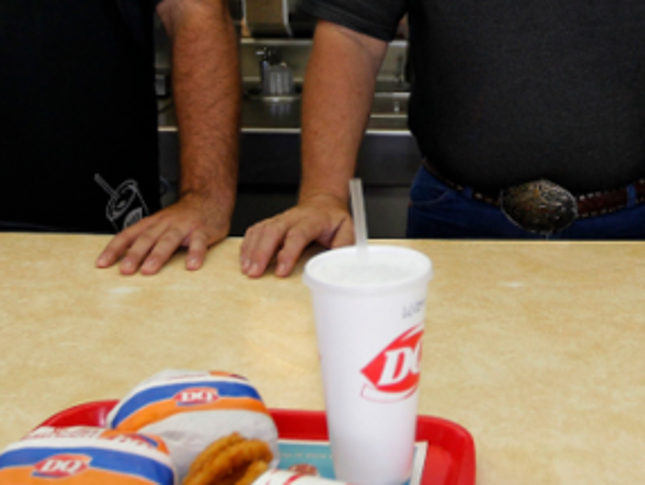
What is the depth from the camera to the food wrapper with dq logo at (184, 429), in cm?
85.4
